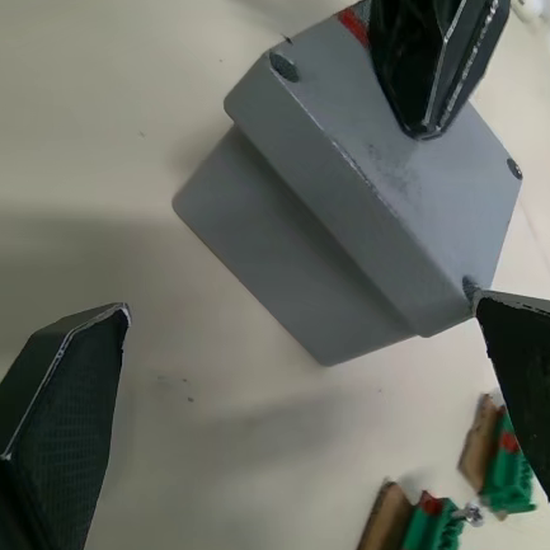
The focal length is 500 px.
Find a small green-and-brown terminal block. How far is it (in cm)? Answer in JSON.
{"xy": [432, 534], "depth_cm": 13.3}
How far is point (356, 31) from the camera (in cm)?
12.1
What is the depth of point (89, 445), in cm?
7.9
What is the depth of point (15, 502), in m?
0.061
